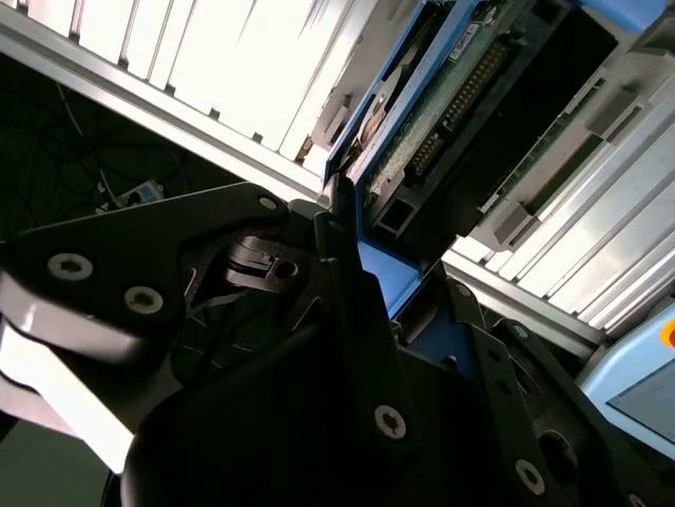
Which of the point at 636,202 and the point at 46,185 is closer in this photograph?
the point at 636,202

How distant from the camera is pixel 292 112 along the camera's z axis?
341mm

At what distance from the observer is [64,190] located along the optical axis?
50.80 inches

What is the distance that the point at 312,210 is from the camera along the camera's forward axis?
5.05 inches

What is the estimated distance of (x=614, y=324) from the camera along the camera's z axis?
1.400 feet

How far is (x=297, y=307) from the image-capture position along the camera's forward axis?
10.2 centimetres

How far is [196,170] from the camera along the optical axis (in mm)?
1244

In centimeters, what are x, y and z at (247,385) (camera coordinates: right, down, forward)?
(-1.5, 2.2, 6.9)

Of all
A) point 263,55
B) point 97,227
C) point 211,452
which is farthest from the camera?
point 263,55

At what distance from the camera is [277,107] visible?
33.9 cm

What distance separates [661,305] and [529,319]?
11.8cm

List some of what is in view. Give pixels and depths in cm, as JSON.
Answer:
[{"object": "disk", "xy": [448, 111], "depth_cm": 12.2}]

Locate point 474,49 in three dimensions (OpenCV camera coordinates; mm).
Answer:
(39, -58, 119)

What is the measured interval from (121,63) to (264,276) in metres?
0.311

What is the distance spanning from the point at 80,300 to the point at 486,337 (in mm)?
88

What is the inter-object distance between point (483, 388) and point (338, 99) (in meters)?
0.284

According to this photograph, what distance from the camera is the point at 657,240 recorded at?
377 millimetres

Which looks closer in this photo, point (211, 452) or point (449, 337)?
point (211, 452)
